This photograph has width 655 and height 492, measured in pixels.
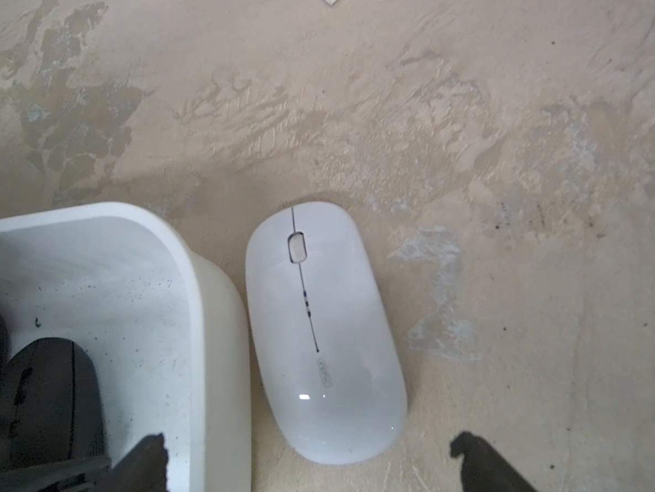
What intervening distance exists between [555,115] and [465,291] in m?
0.089

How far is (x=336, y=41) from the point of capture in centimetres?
21.6

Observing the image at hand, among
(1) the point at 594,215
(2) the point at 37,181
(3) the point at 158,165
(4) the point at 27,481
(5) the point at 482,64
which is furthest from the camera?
(2) the point at 37,181

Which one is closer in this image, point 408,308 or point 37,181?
point 408,308

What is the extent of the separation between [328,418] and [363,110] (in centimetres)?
14.5

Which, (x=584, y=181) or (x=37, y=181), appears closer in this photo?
(x=584, y=181)

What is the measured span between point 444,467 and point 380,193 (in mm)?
120

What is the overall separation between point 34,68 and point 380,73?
0.872ft

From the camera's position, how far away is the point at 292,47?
0.729ft

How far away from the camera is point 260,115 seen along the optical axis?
218mm

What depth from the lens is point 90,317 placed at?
0.214 m

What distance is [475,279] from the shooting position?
0.173 m

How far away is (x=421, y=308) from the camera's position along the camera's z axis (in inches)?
6.92

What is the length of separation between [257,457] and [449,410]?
0.094 metres

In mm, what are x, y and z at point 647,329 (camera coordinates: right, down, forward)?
(129, 31, 154)

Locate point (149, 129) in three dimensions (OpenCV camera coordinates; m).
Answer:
(-0.115, -0.070, 0.236)

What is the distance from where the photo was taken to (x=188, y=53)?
0.789 feet

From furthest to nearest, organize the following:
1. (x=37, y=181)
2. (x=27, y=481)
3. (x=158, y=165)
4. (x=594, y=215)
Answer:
(x=37, y=181), (x=158, y=165), (x=594, y=215), (x=27, y=481)

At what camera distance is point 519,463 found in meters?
0.155

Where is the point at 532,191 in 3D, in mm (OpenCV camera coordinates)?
(94, -23, 175)

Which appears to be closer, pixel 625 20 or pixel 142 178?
pixel 625 20

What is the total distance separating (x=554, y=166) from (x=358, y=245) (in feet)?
0.315

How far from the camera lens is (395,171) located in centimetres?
19.2
